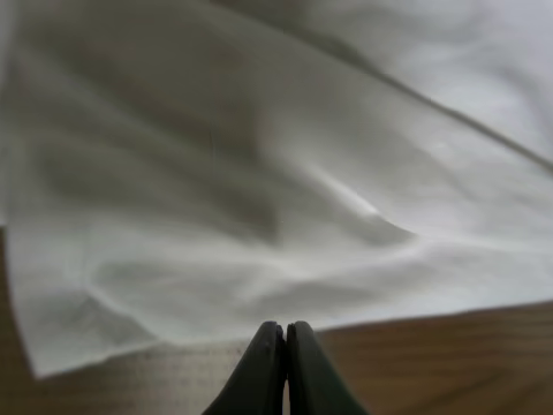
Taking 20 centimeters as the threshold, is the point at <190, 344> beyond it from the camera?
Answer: no
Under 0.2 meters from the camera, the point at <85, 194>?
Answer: yes
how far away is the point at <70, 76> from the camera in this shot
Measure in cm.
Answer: 10.8 centimeters
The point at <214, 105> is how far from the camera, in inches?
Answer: 4.6 inches
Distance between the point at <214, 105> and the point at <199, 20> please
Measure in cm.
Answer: 2.4 centimeters
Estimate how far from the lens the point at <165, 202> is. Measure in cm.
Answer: 12.6 centimeters
